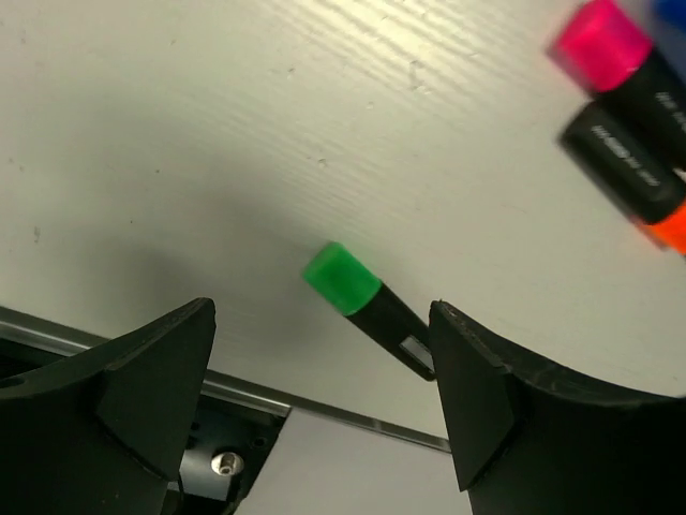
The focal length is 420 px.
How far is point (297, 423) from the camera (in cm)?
25.8
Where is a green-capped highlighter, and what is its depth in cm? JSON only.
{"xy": [341, 279], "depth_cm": 21.1}
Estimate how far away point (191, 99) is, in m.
0.18
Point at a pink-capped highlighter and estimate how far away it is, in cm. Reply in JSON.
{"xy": [606, 48], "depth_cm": 18.1}
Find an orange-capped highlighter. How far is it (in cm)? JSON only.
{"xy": [641, 179], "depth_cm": 20.8}
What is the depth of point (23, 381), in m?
0.08
